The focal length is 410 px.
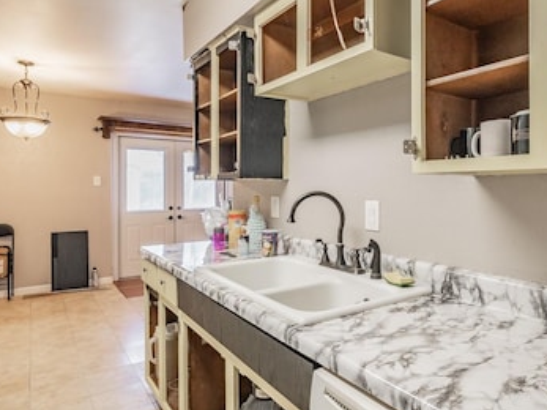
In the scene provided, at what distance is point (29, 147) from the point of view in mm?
4860

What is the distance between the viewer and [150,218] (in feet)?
18.5

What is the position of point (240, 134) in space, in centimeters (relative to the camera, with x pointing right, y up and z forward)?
(-16, 36, 205)

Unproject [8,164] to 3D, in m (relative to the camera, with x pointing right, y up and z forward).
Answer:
(-2.98, 0.47, 4.78)

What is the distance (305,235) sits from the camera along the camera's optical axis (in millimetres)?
2008

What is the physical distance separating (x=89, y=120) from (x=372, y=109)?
14.7 feet

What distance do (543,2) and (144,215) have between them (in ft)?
17.5

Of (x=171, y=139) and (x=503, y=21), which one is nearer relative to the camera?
(x=503, y=21)

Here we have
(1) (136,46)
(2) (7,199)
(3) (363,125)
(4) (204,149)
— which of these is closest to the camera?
(3) (363,125)

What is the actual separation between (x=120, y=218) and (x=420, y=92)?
4968 millimetres

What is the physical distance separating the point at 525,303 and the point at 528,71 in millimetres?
620

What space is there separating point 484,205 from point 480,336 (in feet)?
1.42

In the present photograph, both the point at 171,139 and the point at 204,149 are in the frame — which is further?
the point at 171,139

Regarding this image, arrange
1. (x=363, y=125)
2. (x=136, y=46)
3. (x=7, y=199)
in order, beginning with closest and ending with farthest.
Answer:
1. (x=363, y=125)
2. (x=136, y=46)
3. (x=7, y=199)

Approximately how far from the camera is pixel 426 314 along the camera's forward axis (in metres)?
1.13

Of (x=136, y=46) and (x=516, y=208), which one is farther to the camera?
(x=136, y=46)

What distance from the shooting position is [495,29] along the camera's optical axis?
1125 millimetres

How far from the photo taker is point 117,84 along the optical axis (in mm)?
4559

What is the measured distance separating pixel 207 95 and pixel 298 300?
1.48 metres

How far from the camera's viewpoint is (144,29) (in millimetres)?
2984

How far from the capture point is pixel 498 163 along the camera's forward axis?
35.7 inches

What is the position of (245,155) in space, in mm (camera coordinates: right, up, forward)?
(-134, 252, 2038)

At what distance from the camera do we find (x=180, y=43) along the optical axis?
3297 millimetres
